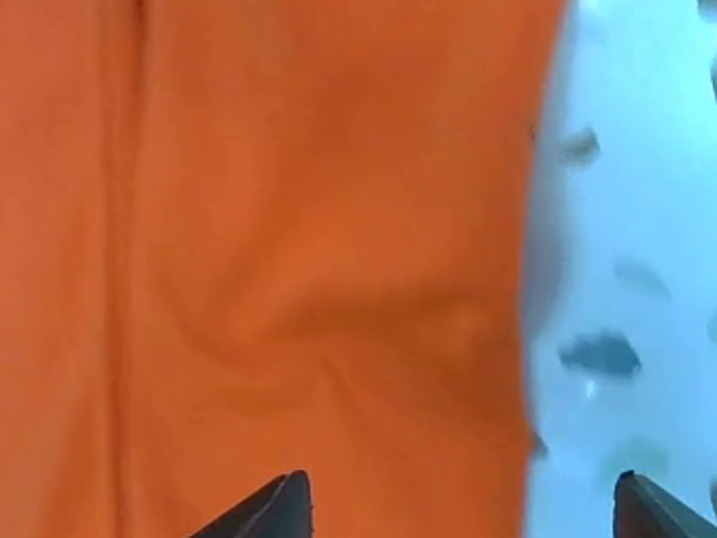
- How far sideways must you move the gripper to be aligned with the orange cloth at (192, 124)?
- 7.1 cm to the left.
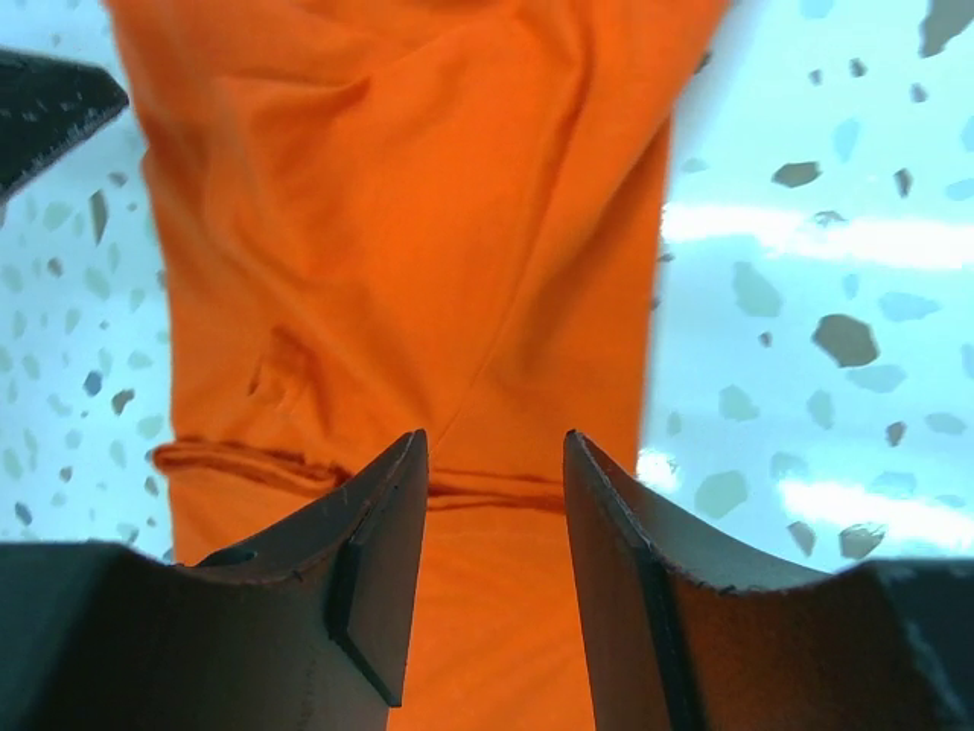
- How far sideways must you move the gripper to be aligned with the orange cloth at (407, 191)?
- 3.5 cm to the left.
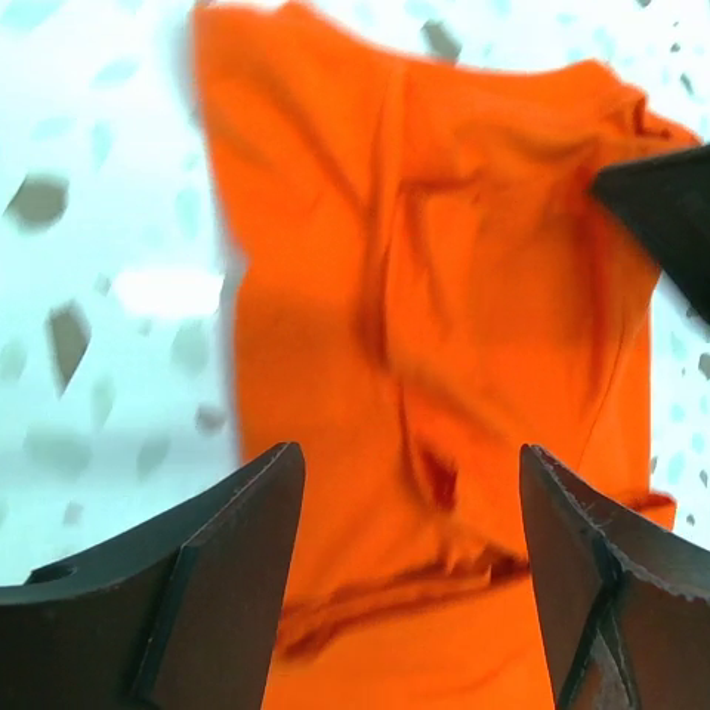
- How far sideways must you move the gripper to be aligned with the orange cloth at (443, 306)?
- 0.9 cm to the right.
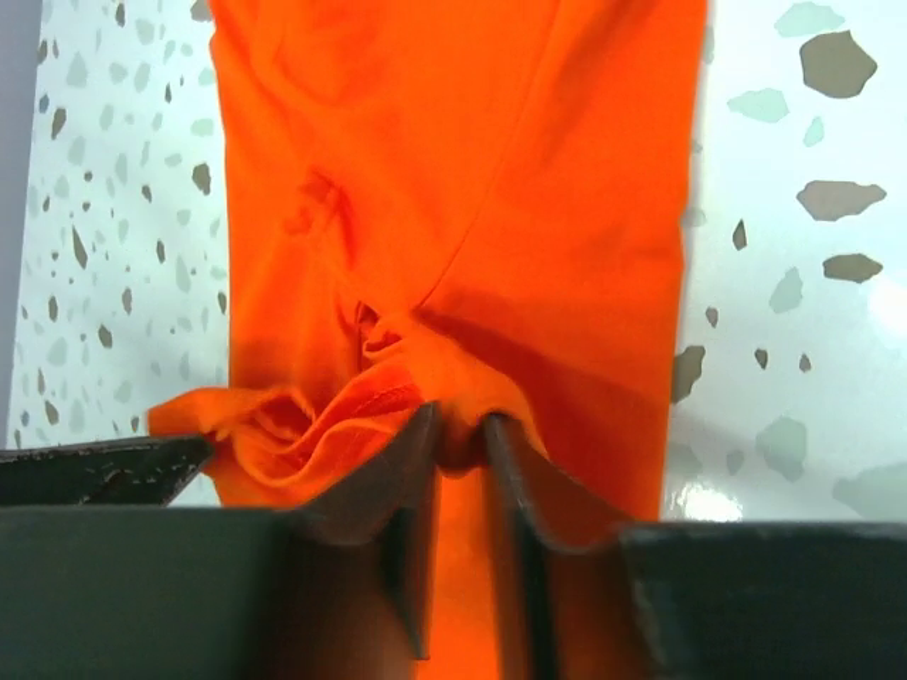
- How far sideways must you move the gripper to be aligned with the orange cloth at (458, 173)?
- 0.1 cm to the left.
